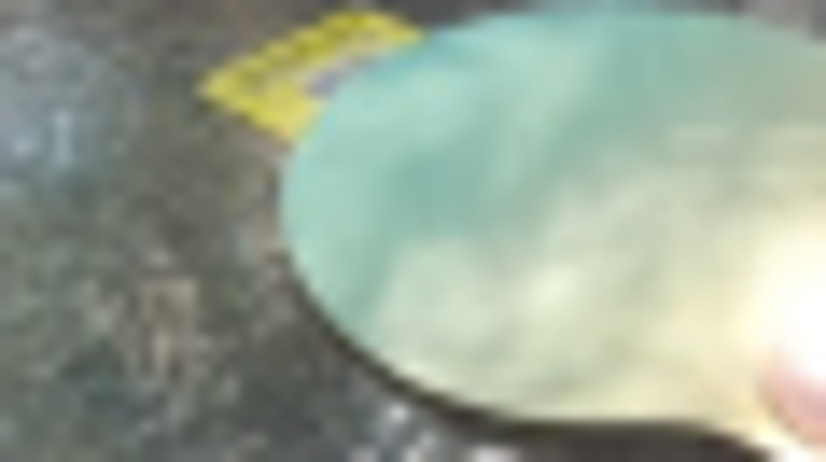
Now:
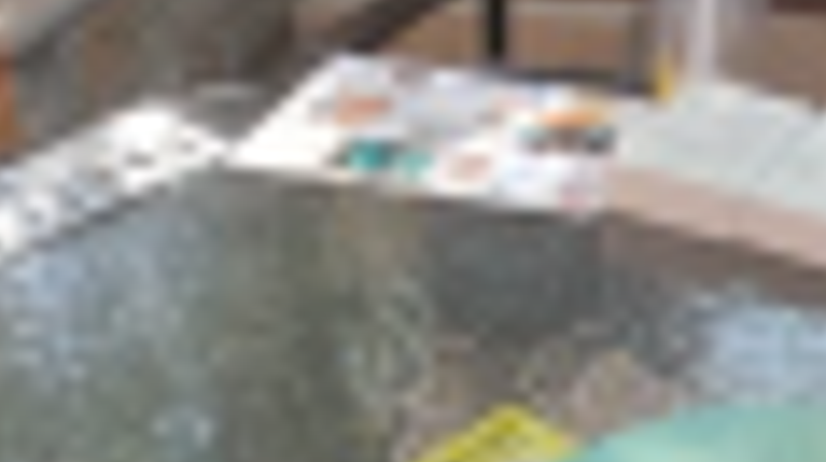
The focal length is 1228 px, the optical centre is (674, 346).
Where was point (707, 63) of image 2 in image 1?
out of view
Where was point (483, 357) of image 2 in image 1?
out of view
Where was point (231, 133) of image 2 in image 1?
out of view
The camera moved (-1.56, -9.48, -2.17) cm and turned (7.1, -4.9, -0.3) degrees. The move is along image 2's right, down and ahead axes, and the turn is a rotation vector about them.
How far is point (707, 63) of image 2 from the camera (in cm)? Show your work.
Match in image 1: out of view, so can't triangulate
Estimated depth ≈ 70.2 cm
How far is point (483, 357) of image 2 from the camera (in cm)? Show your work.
Match in image 1: out of view, so can't triangulate
Estimated depth ≈ 50.7 cm
